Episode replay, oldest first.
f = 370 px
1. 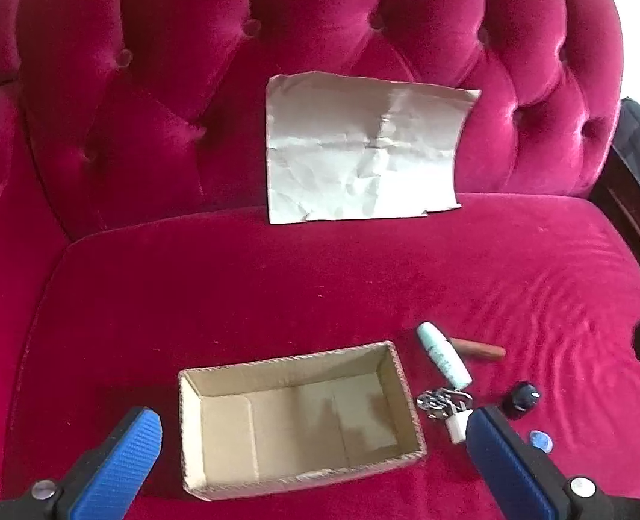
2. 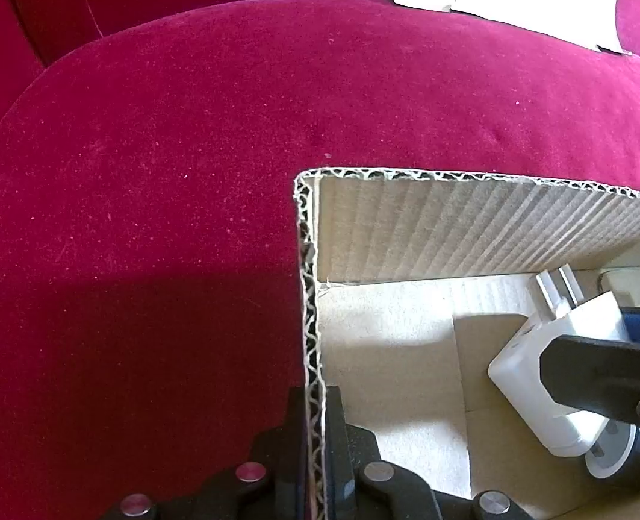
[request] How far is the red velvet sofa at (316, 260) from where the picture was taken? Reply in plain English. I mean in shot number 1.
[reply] 0.509 m.
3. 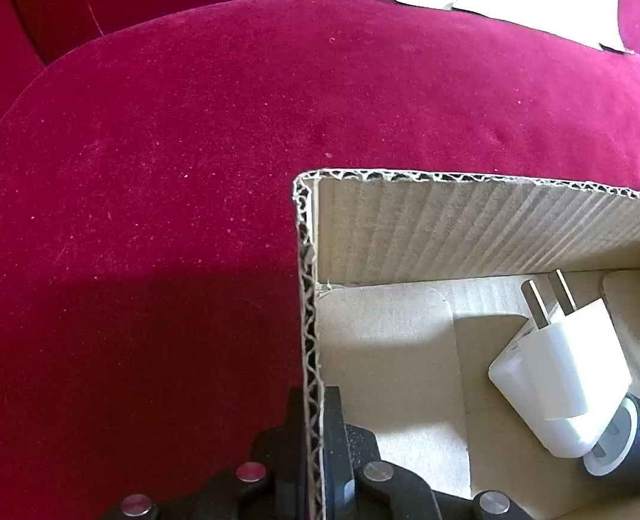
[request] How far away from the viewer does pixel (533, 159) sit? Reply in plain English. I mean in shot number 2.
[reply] Its depth is about 0.188 m.
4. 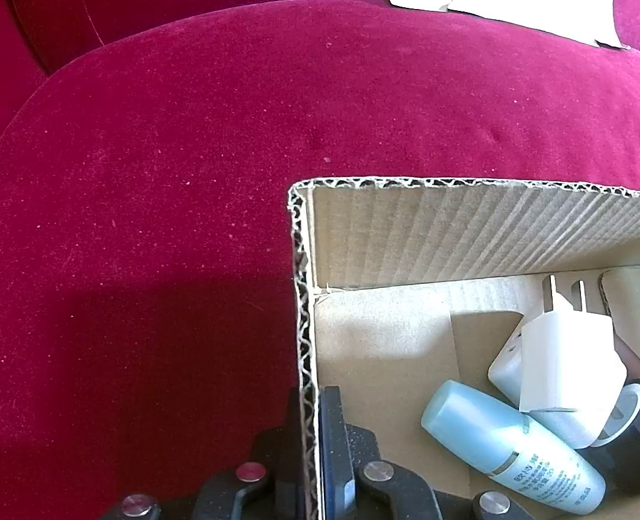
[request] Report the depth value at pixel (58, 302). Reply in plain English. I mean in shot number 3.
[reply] 0.146 m.
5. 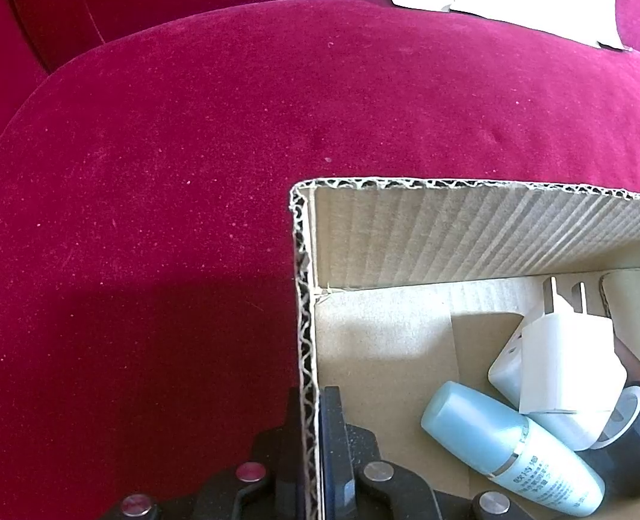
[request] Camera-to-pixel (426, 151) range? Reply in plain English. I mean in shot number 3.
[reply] About 0.185 m from the camera.
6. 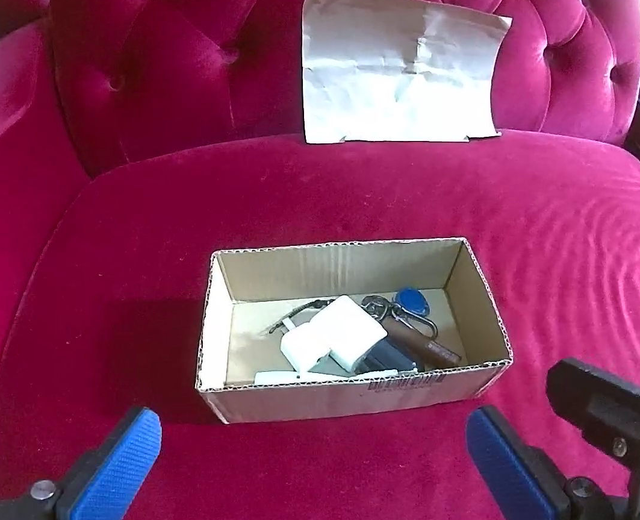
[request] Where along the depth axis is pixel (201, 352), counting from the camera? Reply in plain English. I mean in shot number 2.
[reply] Roughly 0.136 m from the viewpoint.
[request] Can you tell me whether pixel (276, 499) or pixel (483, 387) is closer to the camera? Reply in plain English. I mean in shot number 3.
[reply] Should be pixel (276, 499).
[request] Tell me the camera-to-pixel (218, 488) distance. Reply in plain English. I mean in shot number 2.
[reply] Pixel (218, 488) sits about 0.068 m away.
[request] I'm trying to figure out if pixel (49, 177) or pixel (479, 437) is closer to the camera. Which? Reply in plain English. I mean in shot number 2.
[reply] Pixel (479, 437) is closest.
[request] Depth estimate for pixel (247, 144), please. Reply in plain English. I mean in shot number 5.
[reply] It's roughly 0.193 m from the lens.
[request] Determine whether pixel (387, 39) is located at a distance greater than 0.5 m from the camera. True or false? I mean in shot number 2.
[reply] False
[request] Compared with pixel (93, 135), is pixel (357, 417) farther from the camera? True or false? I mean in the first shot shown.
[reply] False
